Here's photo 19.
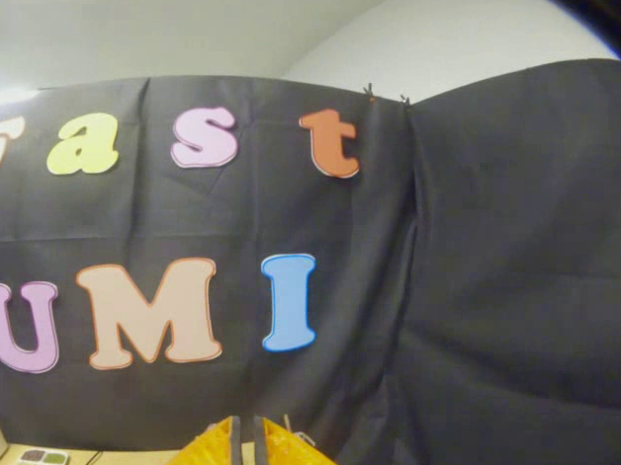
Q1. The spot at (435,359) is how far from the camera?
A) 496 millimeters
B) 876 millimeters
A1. B

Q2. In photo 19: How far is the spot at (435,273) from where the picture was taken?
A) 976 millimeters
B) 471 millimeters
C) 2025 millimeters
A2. A

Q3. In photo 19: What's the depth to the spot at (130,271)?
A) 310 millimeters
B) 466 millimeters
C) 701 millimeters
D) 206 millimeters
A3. C

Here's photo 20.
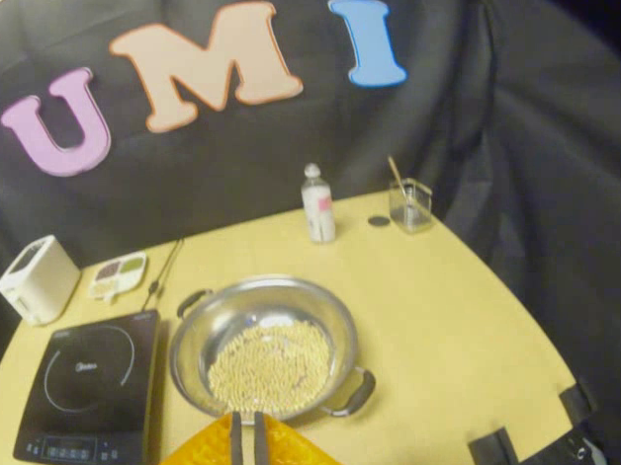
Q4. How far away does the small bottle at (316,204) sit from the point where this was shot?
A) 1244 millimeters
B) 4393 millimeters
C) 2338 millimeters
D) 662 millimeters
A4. D

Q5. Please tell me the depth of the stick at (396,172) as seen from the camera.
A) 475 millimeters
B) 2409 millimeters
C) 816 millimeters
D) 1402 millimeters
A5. C

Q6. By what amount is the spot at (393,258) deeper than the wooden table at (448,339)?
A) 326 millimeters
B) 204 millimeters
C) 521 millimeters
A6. B

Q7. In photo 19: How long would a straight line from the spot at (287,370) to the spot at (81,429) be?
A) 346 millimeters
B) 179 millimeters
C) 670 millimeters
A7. C

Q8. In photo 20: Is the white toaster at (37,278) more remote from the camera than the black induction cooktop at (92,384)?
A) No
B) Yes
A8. B

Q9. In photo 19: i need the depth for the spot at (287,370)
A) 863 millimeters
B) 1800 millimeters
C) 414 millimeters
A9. A

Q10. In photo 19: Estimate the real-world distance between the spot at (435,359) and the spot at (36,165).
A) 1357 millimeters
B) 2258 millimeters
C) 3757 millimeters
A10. A

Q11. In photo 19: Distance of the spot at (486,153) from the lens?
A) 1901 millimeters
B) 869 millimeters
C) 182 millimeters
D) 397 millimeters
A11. B

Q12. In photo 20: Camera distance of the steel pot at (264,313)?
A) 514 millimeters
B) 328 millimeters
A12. A

